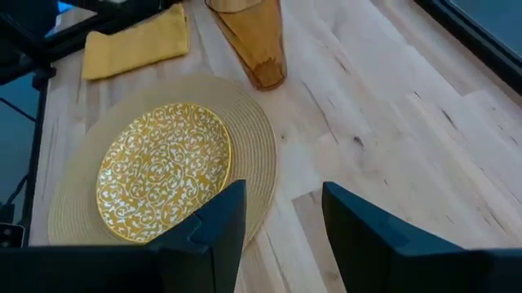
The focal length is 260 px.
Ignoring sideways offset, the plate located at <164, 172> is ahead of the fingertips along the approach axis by 27.2 cm.
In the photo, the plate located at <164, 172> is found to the left of the gripper.
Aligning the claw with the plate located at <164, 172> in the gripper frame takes 15.9 cm to the left and 12.4 cm down.
